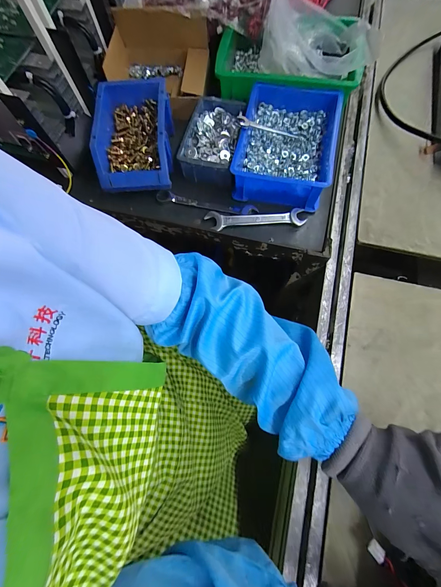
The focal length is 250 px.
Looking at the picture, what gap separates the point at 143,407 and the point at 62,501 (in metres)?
0.083

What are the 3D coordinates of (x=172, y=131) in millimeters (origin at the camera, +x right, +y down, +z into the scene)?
(-91, -306, 480)

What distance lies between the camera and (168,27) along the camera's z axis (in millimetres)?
461

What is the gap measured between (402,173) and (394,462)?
458mm

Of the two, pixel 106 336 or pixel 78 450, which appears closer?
pixel 78 450

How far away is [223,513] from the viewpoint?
16.27 inches

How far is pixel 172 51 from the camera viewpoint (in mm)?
508

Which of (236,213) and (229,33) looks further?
(229,33)

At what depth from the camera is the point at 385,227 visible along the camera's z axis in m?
0.409

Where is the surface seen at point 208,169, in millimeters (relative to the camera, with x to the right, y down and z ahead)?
(-20, -196, 402)

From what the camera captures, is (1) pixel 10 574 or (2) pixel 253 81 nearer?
(1) pixel 10 574

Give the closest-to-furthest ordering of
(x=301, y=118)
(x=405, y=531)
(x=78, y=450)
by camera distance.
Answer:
(x=78, y=450) < (x=405, y=531) < (x=301, y=118)

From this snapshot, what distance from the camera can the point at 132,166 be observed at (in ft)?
1.408

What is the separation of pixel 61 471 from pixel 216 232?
342 mm

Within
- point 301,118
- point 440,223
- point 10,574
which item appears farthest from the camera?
point 301,118

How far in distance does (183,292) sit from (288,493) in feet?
0.936

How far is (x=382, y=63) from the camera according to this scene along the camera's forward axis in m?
0.511

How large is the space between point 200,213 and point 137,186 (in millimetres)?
109

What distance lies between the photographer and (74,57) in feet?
1.362

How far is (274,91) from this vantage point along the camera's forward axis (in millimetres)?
422

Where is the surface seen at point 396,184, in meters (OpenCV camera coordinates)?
(0.304, -0.187, 0.437)

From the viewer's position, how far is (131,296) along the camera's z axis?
213 mm

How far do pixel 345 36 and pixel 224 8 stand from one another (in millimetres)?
203
